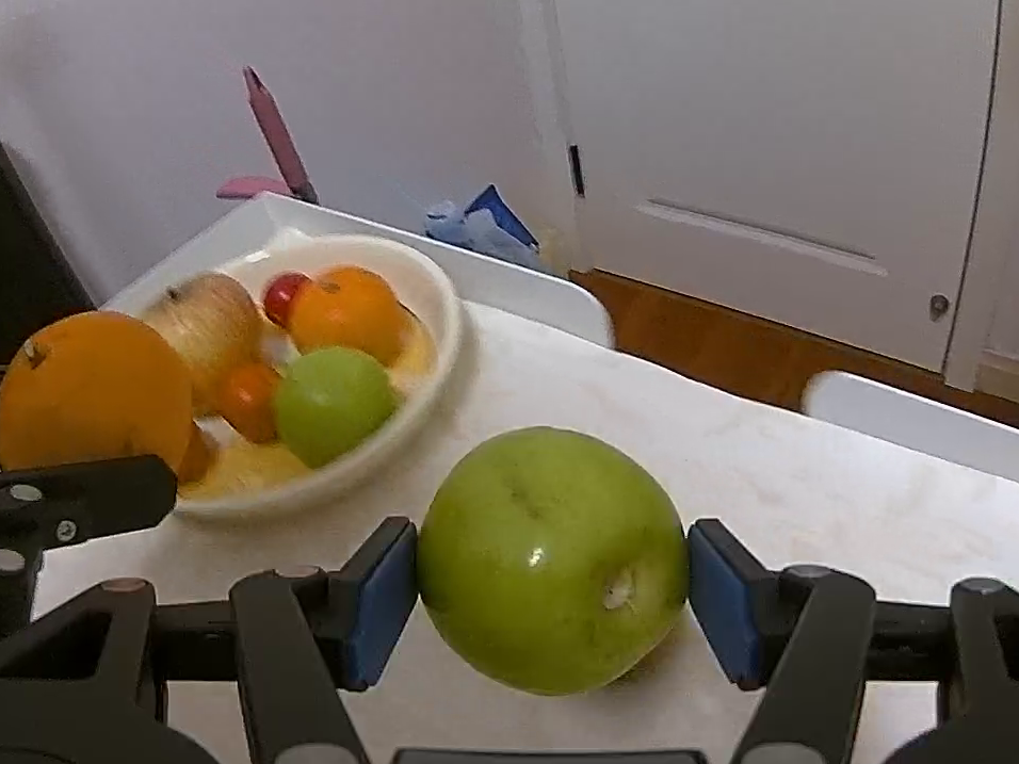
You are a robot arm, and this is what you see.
**In camera depth, does carrying the small red tomato at pixel (248, 390) to the green apple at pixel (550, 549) take it farther from the lens or closer to the lens?**
closer

**Is the green apple too big across to fit between gripper fingers set to 10 centimetres?**
no

**Moving the green apple toward the small red tomato at pixel (248, 390): is that a move to the left or to the right in this view?**
left

